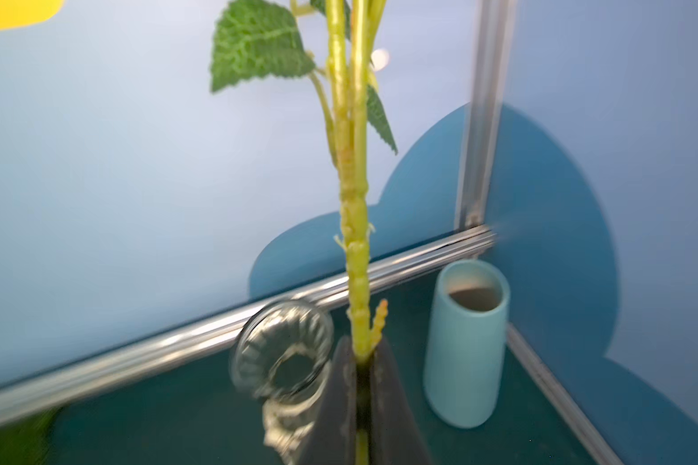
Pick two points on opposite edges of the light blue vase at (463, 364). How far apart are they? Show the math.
Real size ≈ 21.4 cm
Opposite edges: (456, 426), (475, 260)
Apparent size = √((475 − 456)² + (426 − 260)²) = 167 px
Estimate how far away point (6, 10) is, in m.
0.275
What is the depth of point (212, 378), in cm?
50.1
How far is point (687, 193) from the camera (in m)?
0.265
